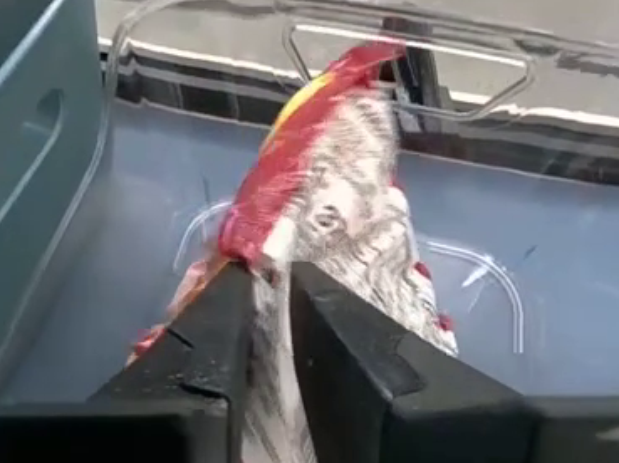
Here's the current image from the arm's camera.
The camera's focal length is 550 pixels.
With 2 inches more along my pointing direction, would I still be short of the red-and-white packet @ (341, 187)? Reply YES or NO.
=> NO
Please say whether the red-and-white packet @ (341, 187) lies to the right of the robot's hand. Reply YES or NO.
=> YES
